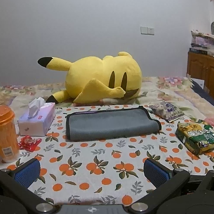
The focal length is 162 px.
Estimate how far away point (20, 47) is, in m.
1.583
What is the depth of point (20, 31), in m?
1.492
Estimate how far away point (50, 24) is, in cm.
149.6
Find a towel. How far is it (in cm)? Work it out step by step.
Pixel: (111, 125)
Endpoints: (65, 128), (156, 119)
Size in the image = √((156 − 65)² + (128 − 119)²) = 91 px
Real size ≈ 30.6 cm
Depth = focal length × real size ÷ size in the image = 162 × 30.6 ÷ 91 = 54.5 cm
